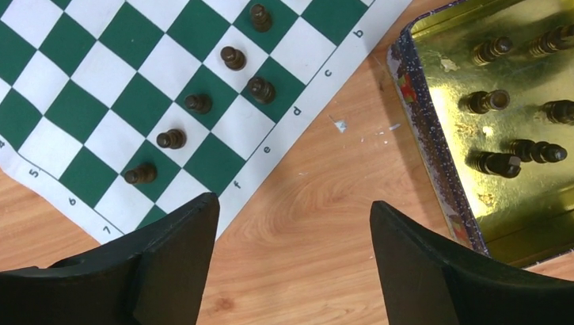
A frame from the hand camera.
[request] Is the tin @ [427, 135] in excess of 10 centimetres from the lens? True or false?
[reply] True.
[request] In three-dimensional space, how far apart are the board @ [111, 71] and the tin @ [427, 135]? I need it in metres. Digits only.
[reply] 0.24
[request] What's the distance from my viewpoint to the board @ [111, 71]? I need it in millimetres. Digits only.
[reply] 268
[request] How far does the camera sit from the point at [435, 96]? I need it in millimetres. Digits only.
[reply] 253
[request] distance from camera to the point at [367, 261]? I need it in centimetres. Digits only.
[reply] 27
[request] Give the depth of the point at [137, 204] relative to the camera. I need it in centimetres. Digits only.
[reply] 28
